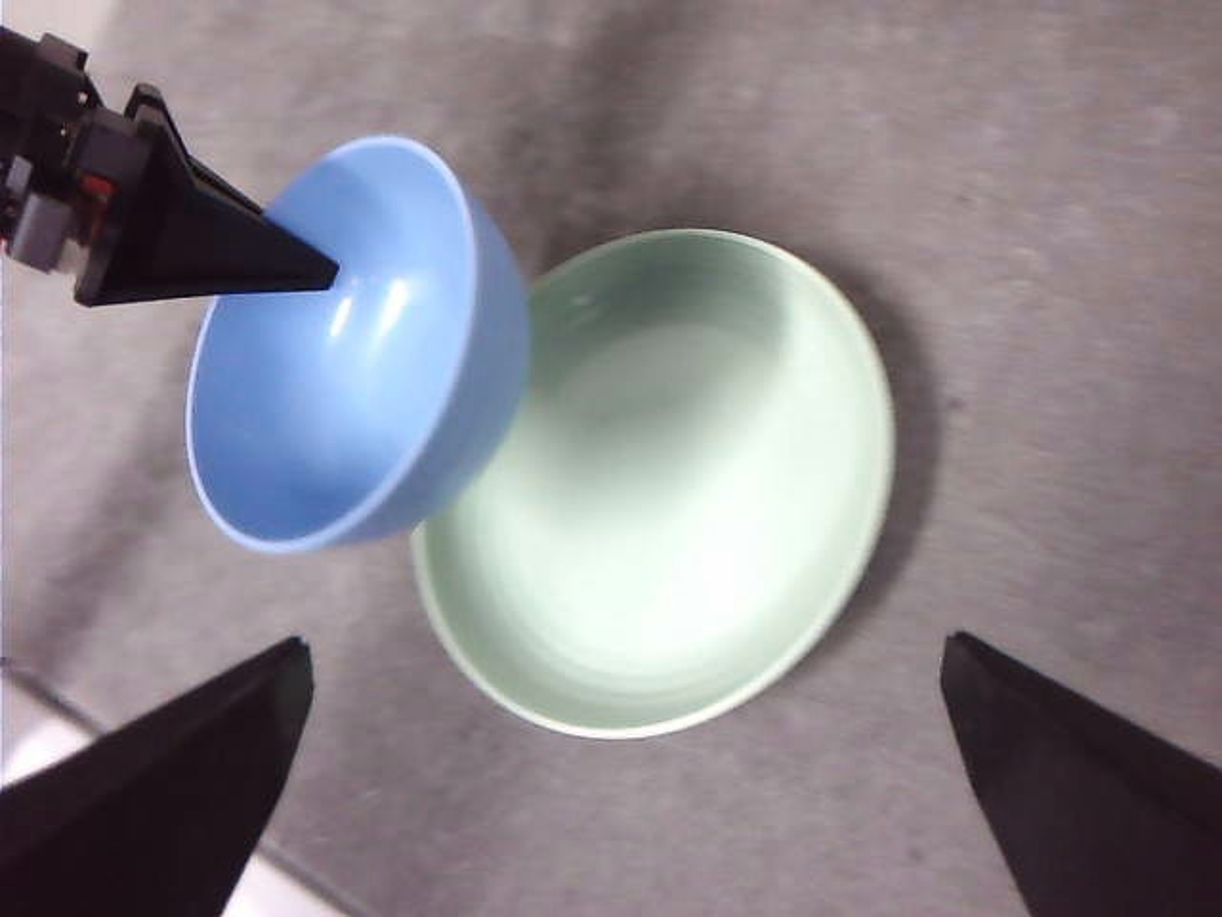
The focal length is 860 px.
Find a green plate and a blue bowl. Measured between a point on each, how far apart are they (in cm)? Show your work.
Green plate: at (663, 535), depth ≈ 33.6 cm
Blue bowl: at (350, 402), depth ≈ 34.2 cm
Difference across the image ≈ 13.5 cm
Depth difference = 34.2 − 33.6 = 0.6 cm
Total distance = √(difference across the image² + depth difference²) = √(13.5² + 0.6²) = 13.5 cm
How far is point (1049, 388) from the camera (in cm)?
29.3
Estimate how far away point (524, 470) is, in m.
0.373
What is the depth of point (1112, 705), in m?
0.257
